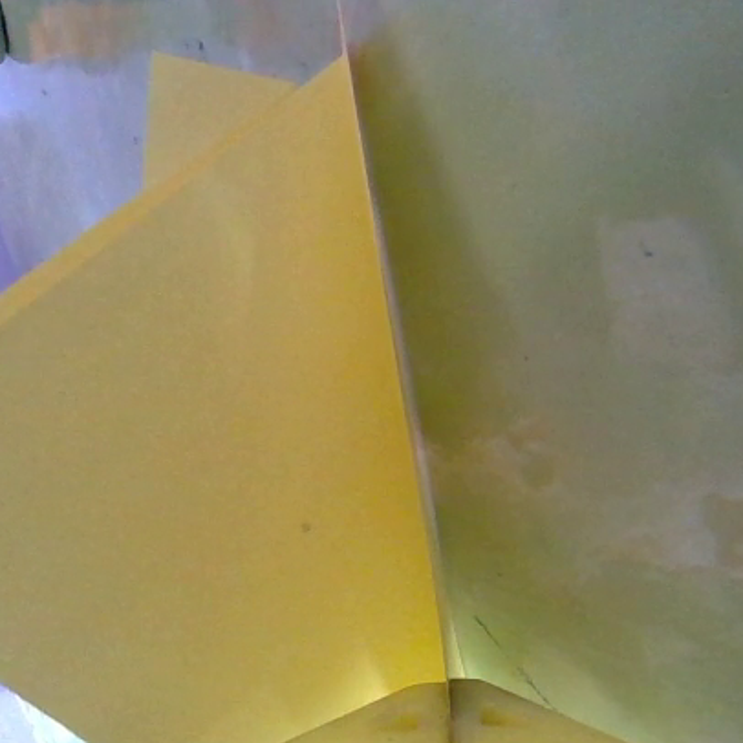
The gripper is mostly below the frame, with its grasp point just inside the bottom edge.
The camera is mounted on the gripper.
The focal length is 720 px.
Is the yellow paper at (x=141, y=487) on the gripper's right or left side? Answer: Left.
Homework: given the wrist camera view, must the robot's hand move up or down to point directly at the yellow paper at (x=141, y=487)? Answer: Up.
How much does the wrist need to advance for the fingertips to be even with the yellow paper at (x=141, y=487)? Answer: 1.6 centimeters.
